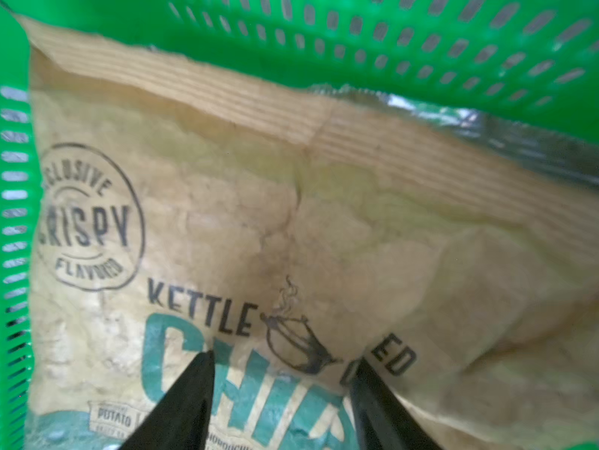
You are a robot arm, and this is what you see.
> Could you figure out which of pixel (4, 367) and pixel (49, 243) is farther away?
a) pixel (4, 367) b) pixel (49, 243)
a) pixel (4, 367)
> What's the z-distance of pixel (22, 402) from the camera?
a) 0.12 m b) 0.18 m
a) 0.12 m
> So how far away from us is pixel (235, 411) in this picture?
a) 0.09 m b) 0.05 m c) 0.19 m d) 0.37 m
a) 0.09 m
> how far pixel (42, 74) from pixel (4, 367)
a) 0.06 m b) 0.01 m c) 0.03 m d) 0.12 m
d) 0.12 m
